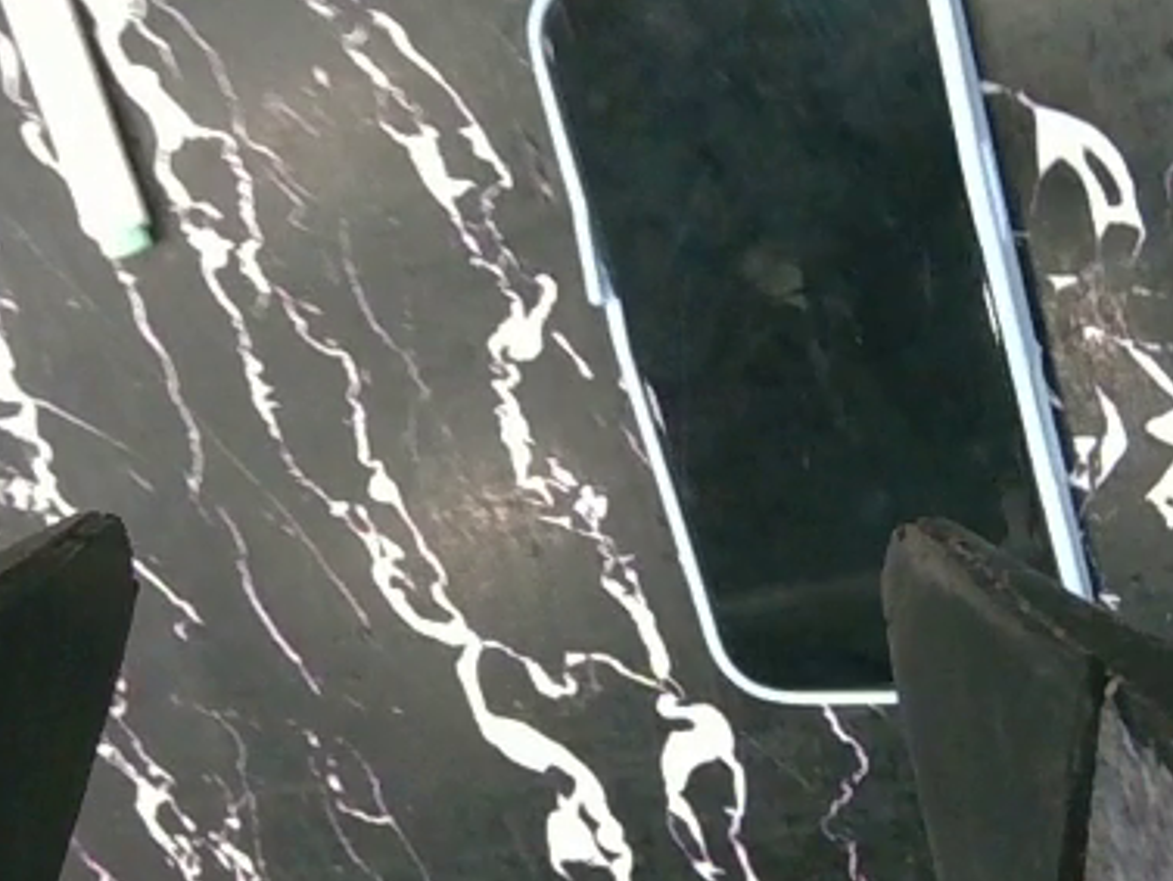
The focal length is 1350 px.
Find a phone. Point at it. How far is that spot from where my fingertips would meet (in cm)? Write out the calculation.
Where the fingertips would meet: at (500, 544), depth: about 14.9 cm
Phone: at (748, 35), depth: about 23.0 cm
Forward = object depth - fingertip depth = 23.0 - 14.9 = 8.1 cm
Right of the fingertips: about 3.8 cm
Down from the fingertips: about -7.7 cm
Total distance = sqrt(forward^2 + right^2 + down^2) = sqrt(8.1^2 + 3.8^2 + (-7.7)^2) = 11.8 cm
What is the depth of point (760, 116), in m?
0.234
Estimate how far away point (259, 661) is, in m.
0.354
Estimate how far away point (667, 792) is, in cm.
31.1
